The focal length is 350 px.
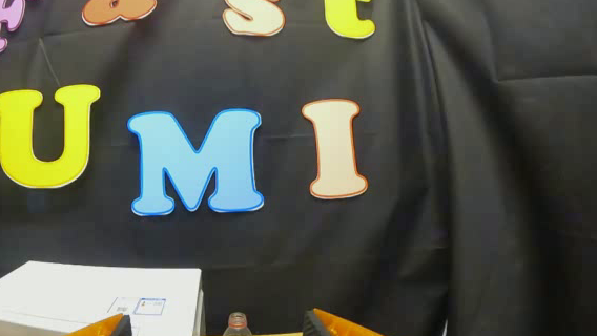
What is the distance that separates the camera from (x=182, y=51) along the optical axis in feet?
2.713

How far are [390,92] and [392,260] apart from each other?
56.3 cm

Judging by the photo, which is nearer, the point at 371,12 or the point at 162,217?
the point at 162,217

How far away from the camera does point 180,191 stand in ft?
2.668

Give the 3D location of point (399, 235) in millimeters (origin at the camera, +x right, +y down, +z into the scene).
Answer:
(309, 220, 953)

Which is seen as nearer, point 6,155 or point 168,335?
point 168,335

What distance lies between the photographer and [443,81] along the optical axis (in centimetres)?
91.9

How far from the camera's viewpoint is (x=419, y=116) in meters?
0.980

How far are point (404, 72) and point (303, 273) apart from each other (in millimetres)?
750

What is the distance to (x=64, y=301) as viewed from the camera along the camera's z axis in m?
0.409

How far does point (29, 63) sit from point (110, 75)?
0.876 feet

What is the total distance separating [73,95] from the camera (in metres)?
0.726

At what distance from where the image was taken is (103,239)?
2.456 feet

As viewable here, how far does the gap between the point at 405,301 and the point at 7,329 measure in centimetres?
99.5

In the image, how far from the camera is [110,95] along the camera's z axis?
764 millimetres

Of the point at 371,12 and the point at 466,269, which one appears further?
the point at 371,12

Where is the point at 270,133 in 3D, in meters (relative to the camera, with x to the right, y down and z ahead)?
(-0.072, -0.102, 0.884)

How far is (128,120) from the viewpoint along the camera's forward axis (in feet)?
2.551

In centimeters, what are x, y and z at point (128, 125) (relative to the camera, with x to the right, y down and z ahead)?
(-43.0, -12.9, 77.7)

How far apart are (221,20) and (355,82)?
437 mm

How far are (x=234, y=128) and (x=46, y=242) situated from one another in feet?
2.066
